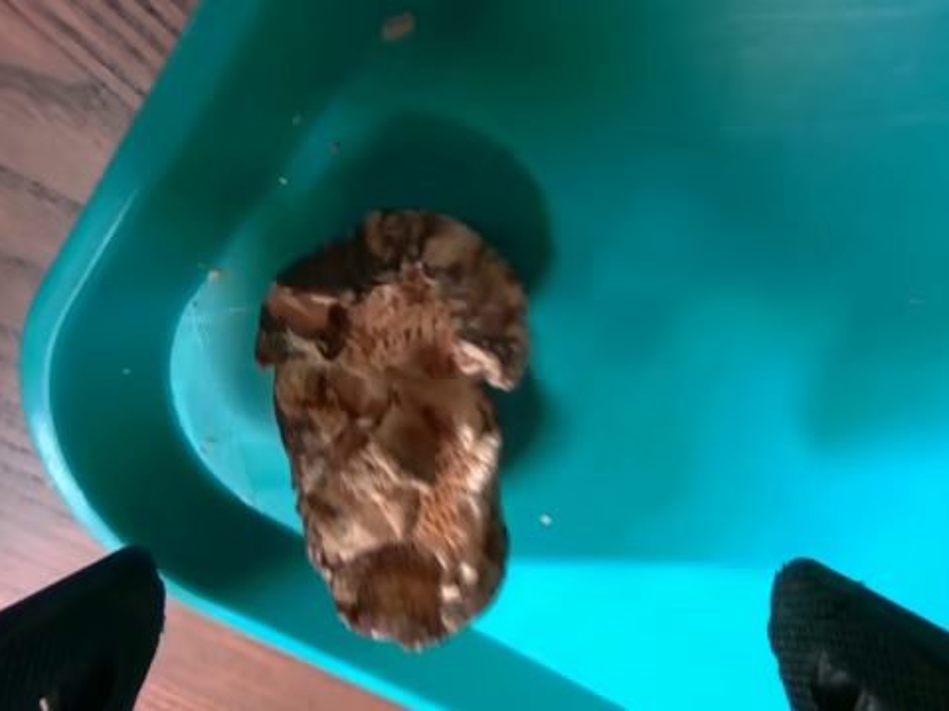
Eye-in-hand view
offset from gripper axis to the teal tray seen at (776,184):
2 in right; 2 in up
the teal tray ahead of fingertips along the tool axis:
1 in
